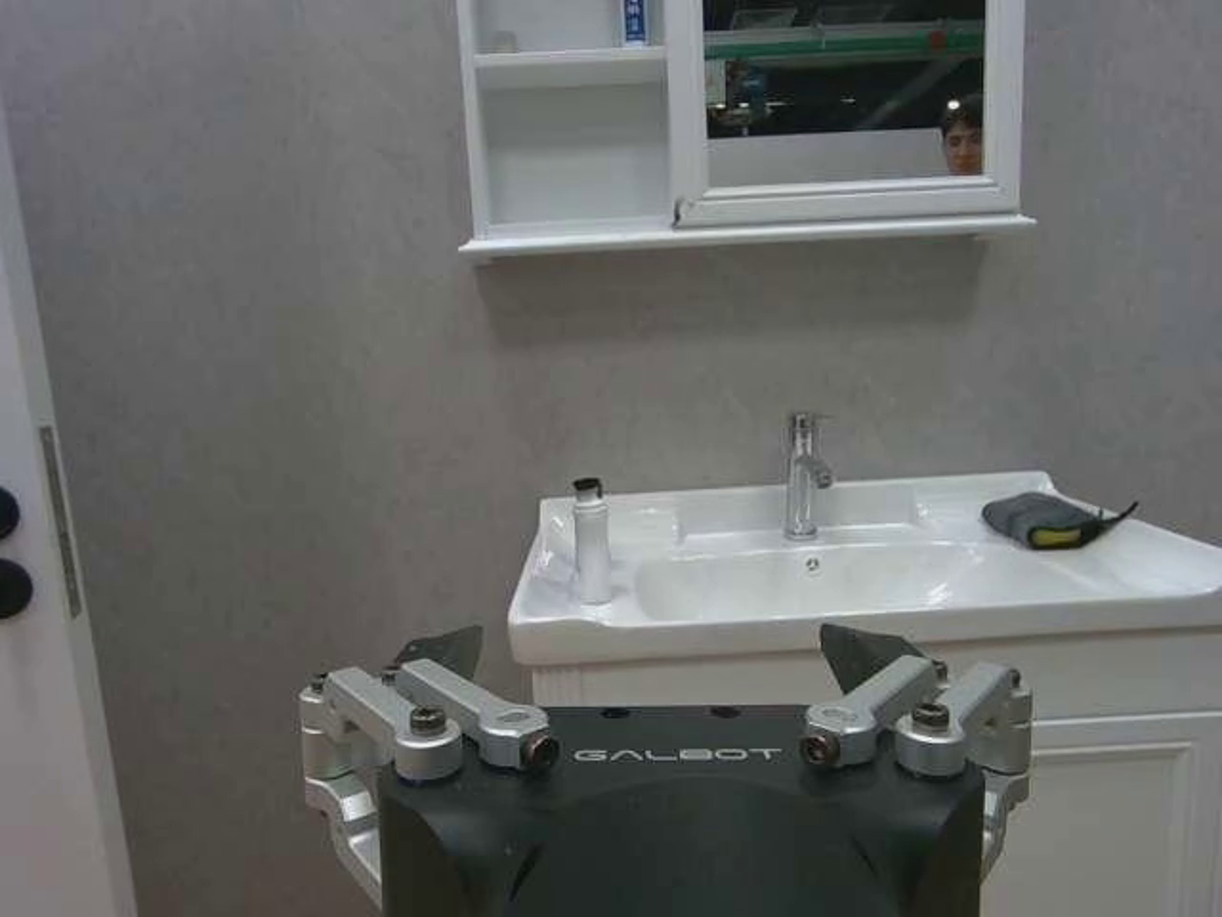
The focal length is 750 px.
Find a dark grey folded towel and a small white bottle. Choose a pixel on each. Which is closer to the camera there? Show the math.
Dark grey folded towel: at (1037, 518), depth ≈ 101.3 cm
Small white bottle: at (594, 543), depth ≈ 87.9 cm
Comparison: 87.9 < 101.3
Closer: small white bottle
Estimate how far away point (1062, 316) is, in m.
1.159
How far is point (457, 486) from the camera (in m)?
1.176
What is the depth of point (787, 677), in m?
0.745
